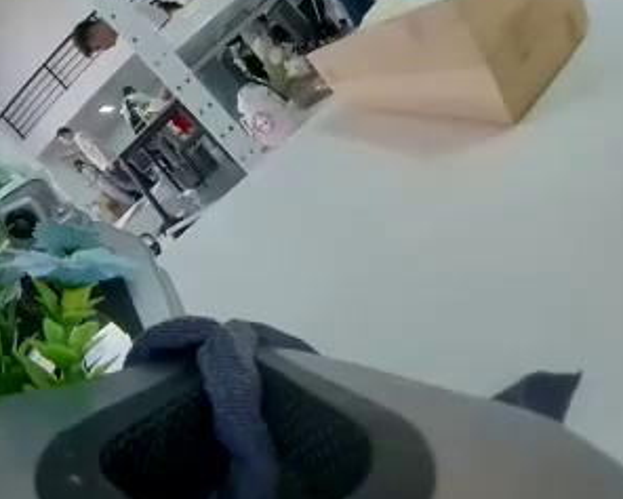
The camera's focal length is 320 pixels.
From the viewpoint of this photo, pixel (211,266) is 313 millimeters away.
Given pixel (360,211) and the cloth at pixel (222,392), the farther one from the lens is pixel (360,211).
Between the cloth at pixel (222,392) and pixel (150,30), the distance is 603 millimeters.
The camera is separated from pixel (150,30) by 427 millimeters.
